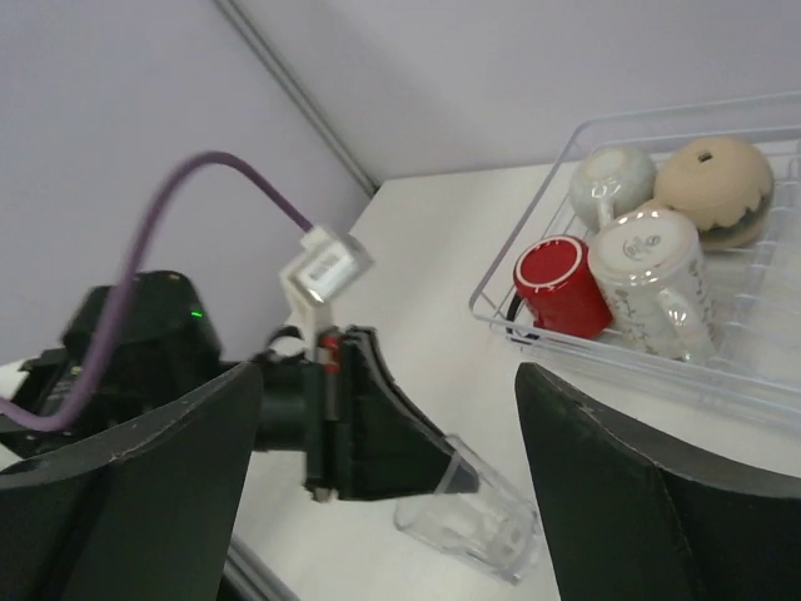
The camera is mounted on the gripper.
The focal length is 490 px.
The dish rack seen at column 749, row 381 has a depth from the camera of 42.1 centimetres.
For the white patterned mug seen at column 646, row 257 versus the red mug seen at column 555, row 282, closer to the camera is the white patterned mug.
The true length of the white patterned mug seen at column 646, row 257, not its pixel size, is 13.5 centimetres.
